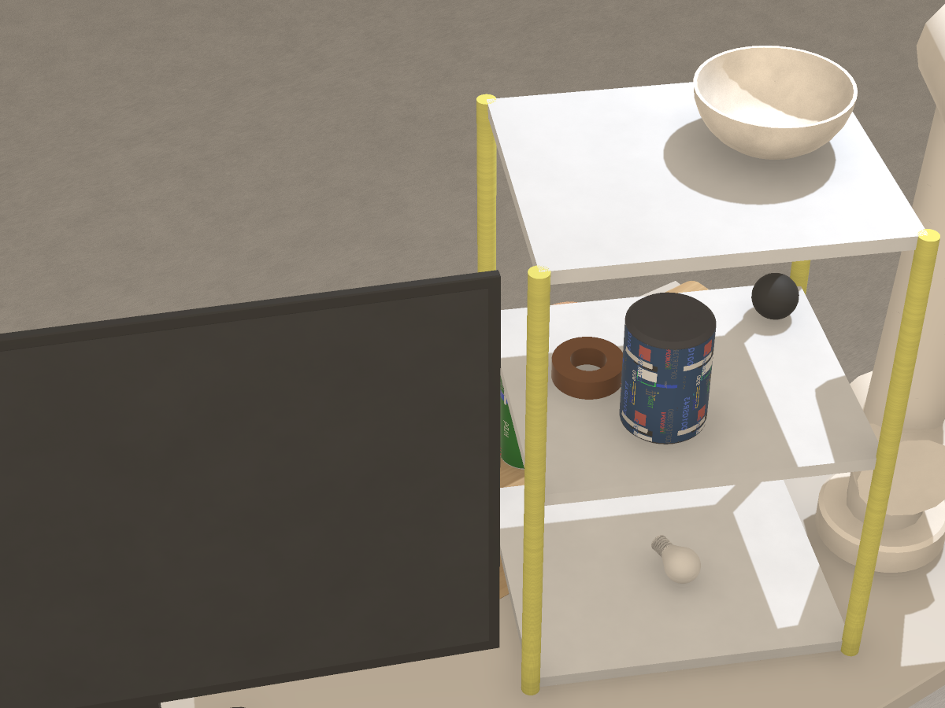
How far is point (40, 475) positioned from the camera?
1.215 m

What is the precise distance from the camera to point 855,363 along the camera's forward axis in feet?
9.625

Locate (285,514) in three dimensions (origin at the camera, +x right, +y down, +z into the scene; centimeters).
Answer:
(-13.8, 11.8, 128.5)

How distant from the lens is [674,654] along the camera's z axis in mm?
1576

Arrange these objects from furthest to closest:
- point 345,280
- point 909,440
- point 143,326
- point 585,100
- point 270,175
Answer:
point 270,175 → point 345,280 → point 909,440 → point 585,100 → point 143,326

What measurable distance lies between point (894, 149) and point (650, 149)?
218.2 centimetres

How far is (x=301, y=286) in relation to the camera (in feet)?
10.217

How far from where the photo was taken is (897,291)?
5.005 feet

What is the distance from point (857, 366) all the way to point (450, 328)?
1.844m

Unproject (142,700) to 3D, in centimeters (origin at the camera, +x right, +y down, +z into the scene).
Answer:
(-26.1, 27.5, 137.9)

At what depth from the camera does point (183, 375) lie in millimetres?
1186

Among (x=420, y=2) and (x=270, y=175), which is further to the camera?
(x=420, y=2)

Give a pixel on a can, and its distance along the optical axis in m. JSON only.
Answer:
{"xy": [666, 367], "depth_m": 1.404}

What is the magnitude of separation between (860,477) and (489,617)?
16.09 inches

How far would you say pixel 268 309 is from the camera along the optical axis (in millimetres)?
1167

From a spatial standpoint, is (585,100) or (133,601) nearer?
(133,601)

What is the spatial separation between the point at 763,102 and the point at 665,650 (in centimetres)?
50.2

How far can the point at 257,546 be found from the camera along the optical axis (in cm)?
129.9
